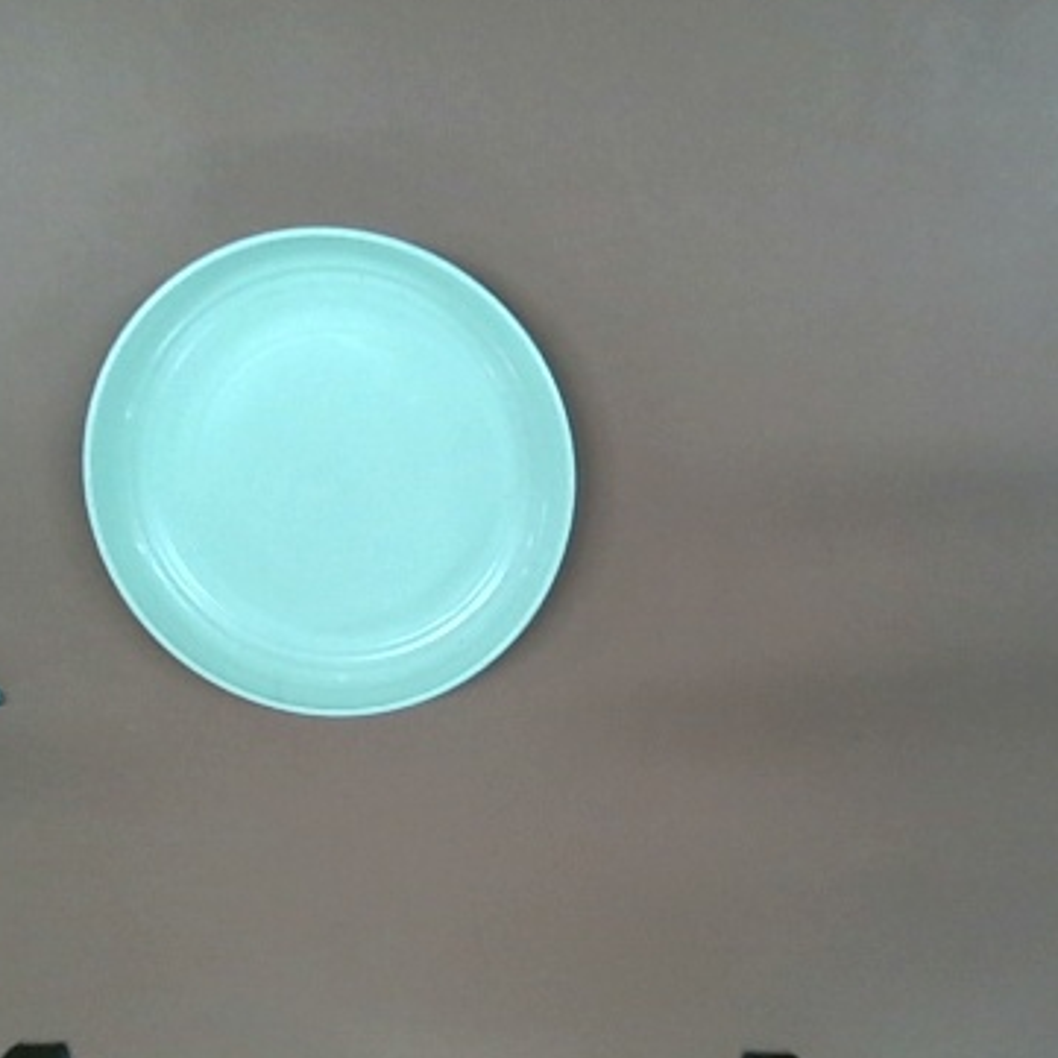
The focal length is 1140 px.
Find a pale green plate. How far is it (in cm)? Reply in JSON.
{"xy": [329, 473], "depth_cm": 47.7}
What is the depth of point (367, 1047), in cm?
58.0
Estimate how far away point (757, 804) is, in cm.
53.6
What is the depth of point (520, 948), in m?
0.561
